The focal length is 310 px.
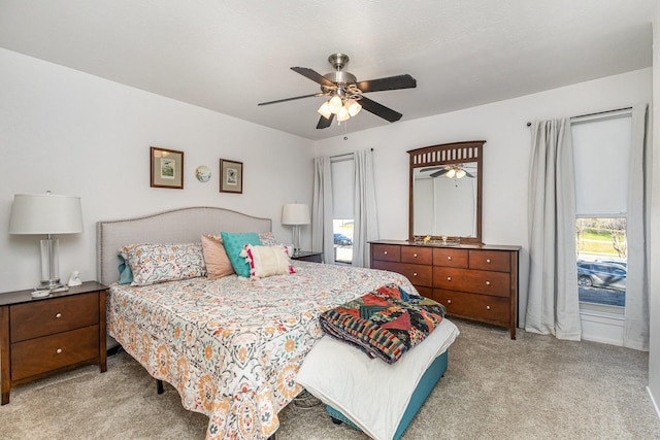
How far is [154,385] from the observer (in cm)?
230

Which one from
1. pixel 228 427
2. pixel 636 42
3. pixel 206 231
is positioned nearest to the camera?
pixel 228 427

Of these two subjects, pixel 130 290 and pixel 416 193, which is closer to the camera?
pixel 130 290

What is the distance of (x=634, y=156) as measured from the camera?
2801mm

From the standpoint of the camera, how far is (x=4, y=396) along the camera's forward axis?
2.07m

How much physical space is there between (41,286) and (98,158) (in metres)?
1.19

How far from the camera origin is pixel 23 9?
1.94 meters

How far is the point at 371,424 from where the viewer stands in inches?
61.1

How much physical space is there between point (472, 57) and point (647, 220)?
7.06 feet

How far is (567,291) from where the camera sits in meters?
3.12

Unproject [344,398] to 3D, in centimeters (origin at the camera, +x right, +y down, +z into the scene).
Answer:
(8, 96, 166)

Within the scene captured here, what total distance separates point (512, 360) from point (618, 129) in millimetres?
2429

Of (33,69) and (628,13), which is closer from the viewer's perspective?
(628,13)

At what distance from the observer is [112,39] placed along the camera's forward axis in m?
2.27

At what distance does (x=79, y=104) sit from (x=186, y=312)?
7.46ft

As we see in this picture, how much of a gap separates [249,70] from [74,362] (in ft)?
9.02

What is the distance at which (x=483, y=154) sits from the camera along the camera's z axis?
3725 millimetres

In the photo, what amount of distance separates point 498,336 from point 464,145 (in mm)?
2210

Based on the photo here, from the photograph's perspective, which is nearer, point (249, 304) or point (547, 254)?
point (249, 304)

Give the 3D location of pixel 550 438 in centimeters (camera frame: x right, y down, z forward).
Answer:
(123, 122, 172)

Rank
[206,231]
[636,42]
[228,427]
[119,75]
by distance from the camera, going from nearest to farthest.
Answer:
1. [228,427]
2. [636,42]
3. [119,75]
4. [206,231]

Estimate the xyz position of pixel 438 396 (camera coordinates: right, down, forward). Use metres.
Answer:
(0.75, 1.22, 2.13)

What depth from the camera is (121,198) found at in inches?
119
